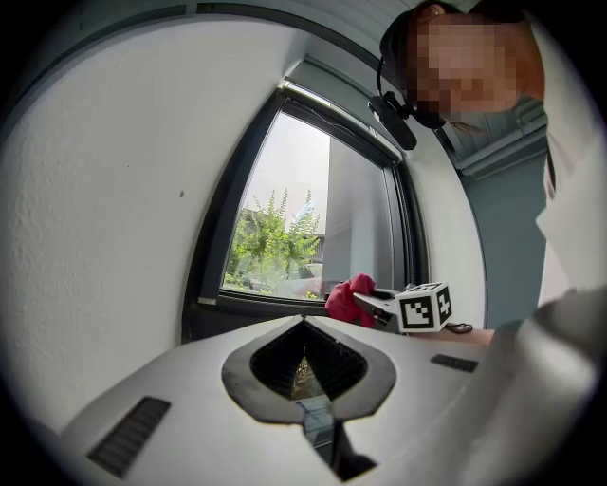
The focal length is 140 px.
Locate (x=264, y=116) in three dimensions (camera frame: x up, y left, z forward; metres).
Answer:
(0.386, 0.112, 0.339)

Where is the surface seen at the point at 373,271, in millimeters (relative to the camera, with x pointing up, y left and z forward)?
(-133, -355, 658)

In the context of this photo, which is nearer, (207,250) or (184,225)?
(184,225)

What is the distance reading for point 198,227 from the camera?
0.193 metres

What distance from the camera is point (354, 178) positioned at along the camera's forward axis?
2.179 ft

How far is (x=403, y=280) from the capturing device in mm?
509

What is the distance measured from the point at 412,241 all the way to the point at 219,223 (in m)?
0.696

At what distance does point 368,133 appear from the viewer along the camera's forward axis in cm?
55.2

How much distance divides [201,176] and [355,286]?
36.3cm

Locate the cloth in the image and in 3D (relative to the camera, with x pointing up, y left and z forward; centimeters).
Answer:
[350,297], at (-12.6, -11.6, 31.7)

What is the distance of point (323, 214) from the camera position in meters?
0.526

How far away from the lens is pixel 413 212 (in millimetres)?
562

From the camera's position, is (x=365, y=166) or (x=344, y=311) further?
(x=365, y=166)

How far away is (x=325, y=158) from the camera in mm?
565

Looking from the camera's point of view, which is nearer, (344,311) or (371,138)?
(344,311)

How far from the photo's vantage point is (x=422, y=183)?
559 mm

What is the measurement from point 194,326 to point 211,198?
229mm

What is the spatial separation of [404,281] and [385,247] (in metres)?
0.188
